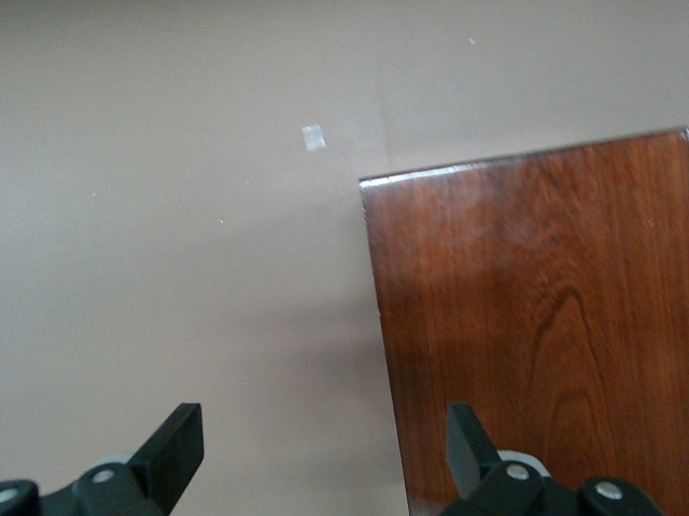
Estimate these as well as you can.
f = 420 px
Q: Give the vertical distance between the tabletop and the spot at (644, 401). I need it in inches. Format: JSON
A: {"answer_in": 0}
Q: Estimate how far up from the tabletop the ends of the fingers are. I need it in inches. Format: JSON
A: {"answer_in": 8}
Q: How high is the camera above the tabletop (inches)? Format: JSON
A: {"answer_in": 14}
